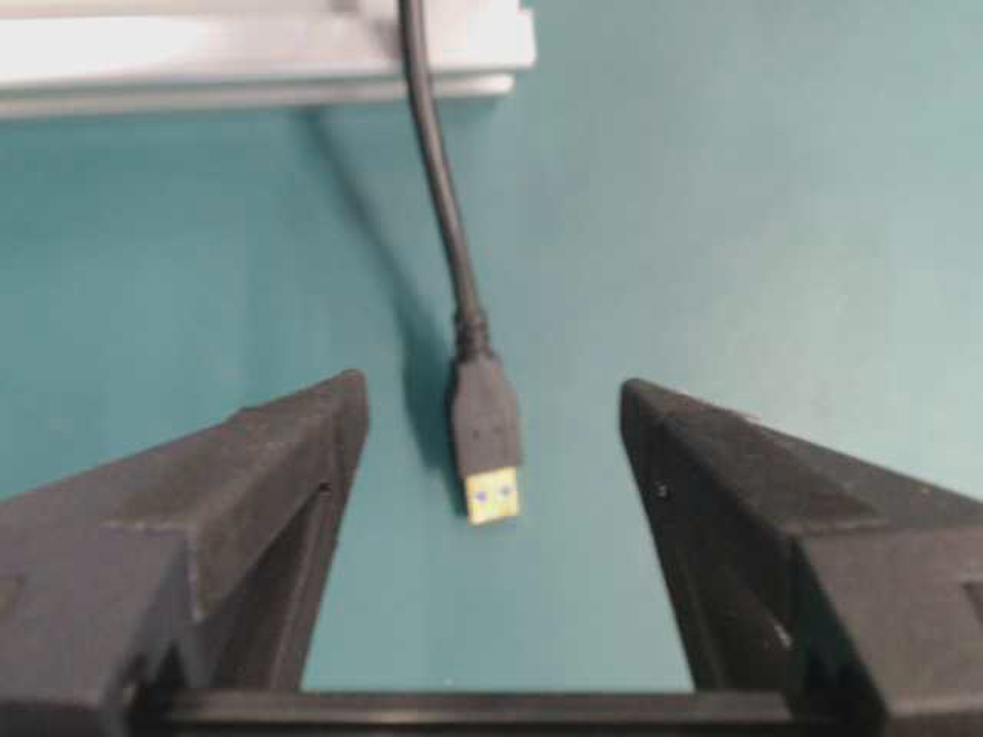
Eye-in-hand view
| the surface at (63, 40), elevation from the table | 0.03 m. |
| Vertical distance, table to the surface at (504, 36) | 0.03 m. |
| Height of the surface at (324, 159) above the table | 0.00 m. |
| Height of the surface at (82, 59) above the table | 0.03 m. |
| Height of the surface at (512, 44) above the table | 0.03 m. |
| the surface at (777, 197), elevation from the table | 0.00 m. |
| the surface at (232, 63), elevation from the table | 0.03 m. |
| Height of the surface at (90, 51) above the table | 0.03 m. |
